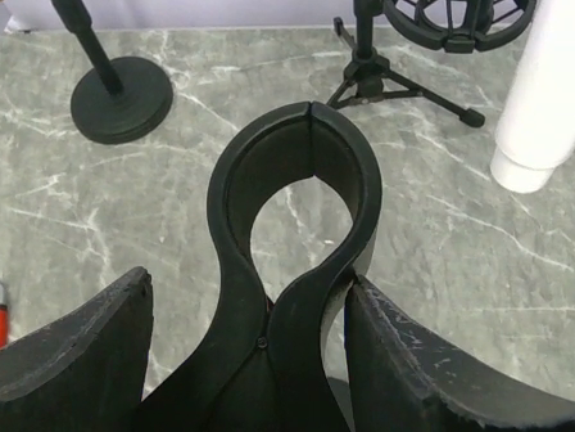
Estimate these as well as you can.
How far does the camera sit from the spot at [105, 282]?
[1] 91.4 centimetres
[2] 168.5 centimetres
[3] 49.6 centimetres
3
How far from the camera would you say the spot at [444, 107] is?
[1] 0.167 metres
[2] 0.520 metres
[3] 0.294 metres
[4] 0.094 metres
2
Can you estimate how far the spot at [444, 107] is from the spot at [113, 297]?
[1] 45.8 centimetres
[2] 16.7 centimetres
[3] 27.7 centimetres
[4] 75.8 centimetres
1
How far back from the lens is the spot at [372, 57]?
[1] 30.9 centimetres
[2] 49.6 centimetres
2
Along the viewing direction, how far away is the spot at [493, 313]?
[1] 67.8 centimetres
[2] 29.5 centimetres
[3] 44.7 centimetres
3
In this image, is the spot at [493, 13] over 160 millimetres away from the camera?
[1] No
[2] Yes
2
